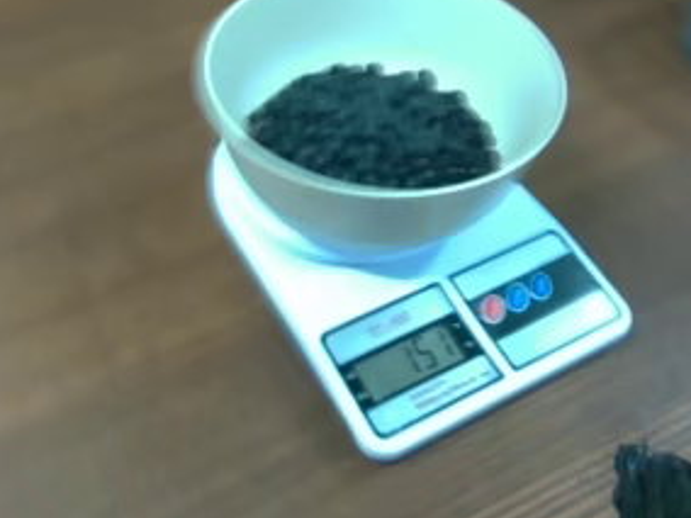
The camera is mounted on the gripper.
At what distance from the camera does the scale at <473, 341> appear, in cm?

It's about 37.6 centimetres away.

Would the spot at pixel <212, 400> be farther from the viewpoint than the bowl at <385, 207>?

Yep

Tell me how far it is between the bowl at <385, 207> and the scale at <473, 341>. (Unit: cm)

They're about 9.3 centimetres apart.

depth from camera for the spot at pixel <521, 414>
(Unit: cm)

Around 37.7 centimetres.

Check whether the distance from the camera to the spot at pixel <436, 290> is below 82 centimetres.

Yep

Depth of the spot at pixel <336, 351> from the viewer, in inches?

Roughly 14.3 inches from the viewpoint.

